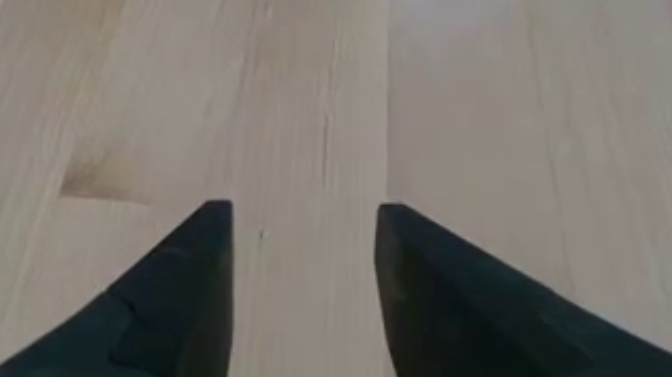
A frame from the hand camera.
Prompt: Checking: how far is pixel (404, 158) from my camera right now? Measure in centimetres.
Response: 21.0cm

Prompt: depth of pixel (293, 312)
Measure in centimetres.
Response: 18.2cm

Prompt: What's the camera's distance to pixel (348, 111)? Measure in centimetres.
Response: 21.9cm

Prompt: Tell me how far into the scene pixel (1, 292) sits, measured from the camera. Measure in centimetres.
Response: 17.9cm

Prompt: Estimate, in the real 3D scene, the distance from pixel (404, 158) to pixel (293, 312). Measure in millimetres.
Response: 59mm

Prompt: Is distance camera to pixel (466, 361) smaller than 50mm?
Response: no

